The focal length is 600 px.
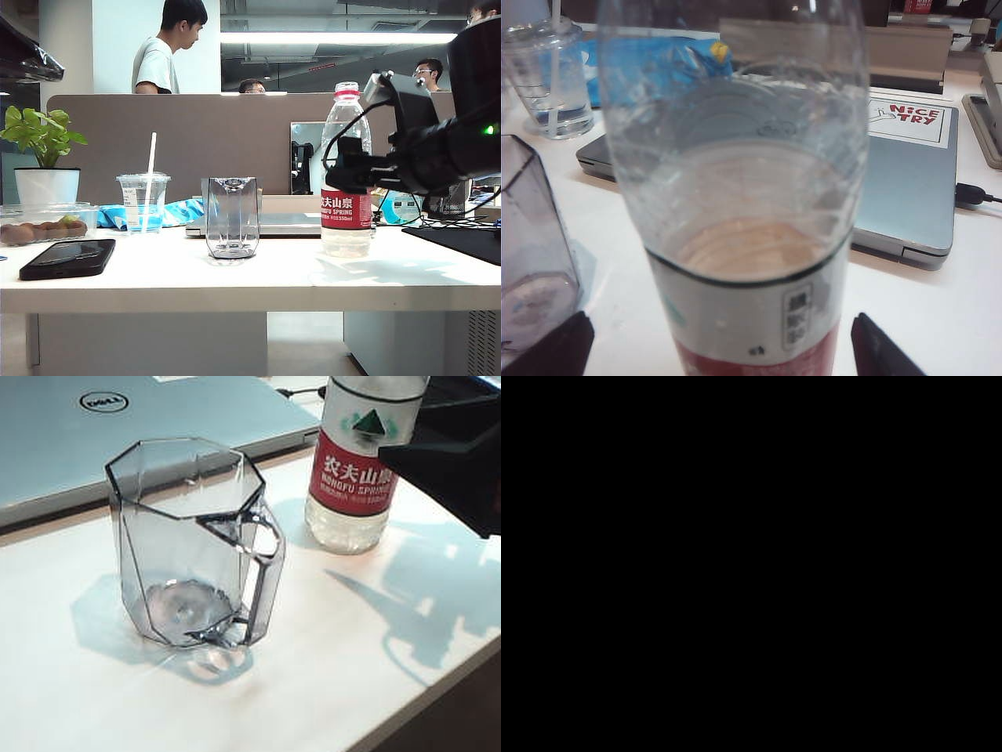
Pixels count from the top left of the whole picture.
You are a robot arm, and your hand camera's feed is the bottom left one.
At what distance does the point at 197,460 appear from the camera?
1.178ft

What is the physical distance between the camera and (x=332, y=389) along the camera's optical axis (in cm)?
38.9

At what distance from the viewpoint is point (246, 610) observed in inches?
13.91

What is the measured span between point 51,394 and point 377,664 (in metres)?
0.372

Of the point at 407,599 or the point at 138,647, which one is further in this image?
the point at 407,599

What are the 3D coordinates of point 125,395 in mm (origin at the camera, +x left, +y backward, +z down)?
(111, -564, -151)

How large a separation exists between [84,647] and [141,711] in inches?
2.24

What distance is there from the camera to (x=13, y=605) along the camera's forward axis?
0.385 m

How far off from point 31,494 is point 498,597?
337 mm

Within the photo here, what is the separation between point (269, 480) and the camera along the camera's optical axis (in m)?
0.521

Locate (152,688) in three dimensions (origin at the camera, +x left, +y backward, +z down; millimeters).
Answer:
(53, -345, 69)

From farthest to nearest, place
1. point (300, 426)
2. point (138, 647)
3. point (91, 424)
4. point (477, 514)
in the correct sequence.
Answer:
point (300, 426) → point (91, 424) → point (138, 647) → point (477, 514)

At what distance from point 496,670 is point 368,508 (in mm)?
1096

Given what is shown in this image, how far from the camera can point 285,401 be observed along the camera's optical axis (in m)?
0.590

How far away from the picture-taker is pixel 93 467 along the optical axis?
0.469m

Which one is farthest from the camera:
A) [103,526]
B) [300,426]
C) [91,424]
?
[300,426]

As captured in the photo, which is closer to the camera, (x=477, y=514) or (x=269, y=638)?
(x=477, y=514)

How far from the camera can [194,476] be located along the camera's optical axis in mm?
364

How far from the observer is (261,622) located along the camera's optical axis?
1.116 feet

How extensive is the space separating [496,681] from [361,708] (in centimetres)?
112.6

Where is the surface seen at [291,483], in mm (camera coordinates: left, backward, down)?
(-35, -519, -69)

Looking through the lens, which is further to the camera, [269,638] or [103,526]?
[103,526]

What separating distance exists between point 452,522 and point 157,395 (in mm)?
290
